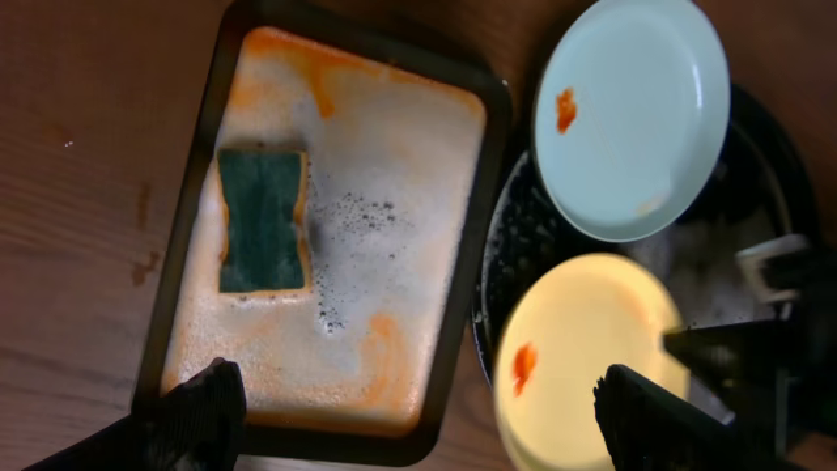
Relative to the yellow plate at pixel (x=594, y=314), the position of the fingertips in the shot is lower.
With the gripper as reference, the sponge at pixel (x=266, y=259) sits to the left.
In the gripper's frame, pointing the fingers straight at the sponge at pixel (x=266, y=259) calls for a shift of 9.6 centimetres to the left and 5.7 centimetres down.
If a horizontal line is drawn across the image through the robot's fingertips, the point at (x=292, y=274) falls above it.
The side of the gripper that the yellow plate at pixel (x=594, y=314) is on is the right.
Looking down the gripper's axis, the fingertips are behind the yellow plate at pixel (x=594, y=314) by 21.8 centimetres.
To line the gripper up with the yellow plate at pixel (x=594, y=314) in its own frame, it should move 14.4 centimetres to the right and 14.2 centimetres down.
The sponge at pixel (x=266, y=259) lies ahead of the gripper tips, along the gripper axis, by 15.9 centimetres.
